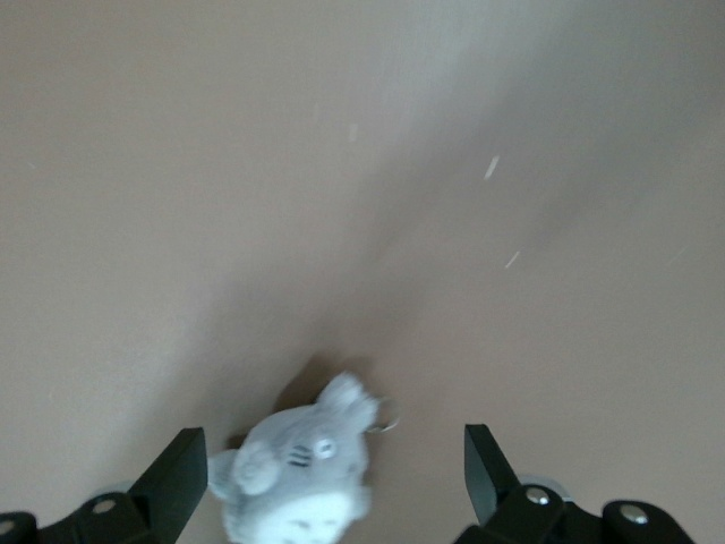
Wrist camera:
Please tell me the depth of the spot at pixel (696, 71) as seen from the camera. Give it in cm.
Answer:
25.4
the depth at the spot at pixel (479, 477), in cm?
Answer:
12.9
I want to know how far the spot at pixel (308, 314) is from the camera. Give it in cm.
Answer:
28.7
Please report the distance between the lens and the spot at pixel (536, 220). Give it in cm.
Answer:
27.3
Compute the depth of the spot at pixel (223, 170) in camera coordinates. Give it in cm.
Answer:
27.0
